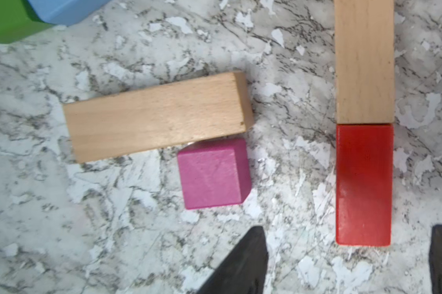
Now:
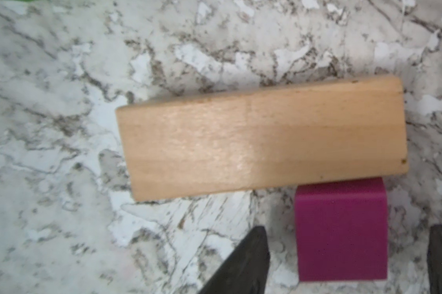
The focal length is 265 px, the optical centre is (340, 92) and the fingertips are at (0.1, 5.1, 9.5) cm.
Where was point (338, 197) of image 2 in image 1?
[205, 150]
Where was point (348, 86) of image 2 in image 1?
[202, 79]
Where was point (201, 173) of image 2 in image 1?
[117, 141]
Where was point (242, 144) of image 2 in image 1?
[141, 121]
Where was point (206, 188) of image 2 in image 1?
[121, 151]
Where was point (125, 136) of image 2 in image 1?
[68, 121]
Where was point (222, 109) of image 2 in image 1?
[127, 99]
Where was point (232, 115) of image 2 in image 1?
[133, 102]
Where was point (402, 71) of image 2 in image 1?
[250, 68]
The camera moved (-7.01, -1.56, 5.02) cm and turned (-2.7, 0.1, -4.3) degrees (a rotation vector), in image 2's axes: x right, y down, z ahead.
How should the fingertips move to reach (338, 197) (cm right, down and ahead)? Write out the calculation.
Same point in image 1: (205, 150)
Lens distortion: small
With the camera's turn undone = (205, 150) rotated by (2.7, -0.1, 4.3) degrees = (202, 127)
Disparity in x = 202 - 338 = -136 px
Pixels from centre = 202 - 340 = -138 px
Depth = (focal length × move right - pixels from centre × move ahead) / disparity = (265 × (-7.01) - (-138) × 5.02) / (-136) = (-1857.65 - (-692.76)) / (-136) = -1164.89 / (-136) = 8.6 cm
Right of the camera ≈ -0.1 cm
Down from the camera ≈ 3.2 cm
From the fingertips = (right, down, depth) - fingertips = (-0.1, 3.2, 8.6) - (0.1, 5.1, 9.5) = (-0.2, -1.9, -0.9) cm
Is that point where the fingertips would close? no
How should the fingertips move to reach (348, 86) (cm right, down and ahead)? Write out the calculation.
Same point in image 1: (202, 79)
Lens distortion: small
With the camera's turn undone = (202, 79) rotated by (2.7, -0.1, 4.3) degrees = (203, 56)
Disparity in x = 203 - 348 = -145 px
Pixels from centre = 203 - 340 = -137 px
Depth = (focal length × move right - pixels from centre × move ahead) / disparity = (265 × (-7.01) - (-137) × 5.02) / (-145) = (-1857.65 - (-687.74)) / (-145) = -1169.91 / (-145) = 8.1 cm
Right of the camera = (x - centre x) × depth / focal length = (348 - 340) × 8.1 / 265 = 0.2 cm
Down from the camera = (y - centre y) × depth / focal length = (86 - 92) × 8.1 / 265 = -0.2 cm
From the fingertips = (right, down, depth) - fingertips = (0.2, -0.2, 8.1) - (0.1, 5.1, 9.5) = (0.1, -5.3, -1.4) cm
Is that point where the fingertips would close? no
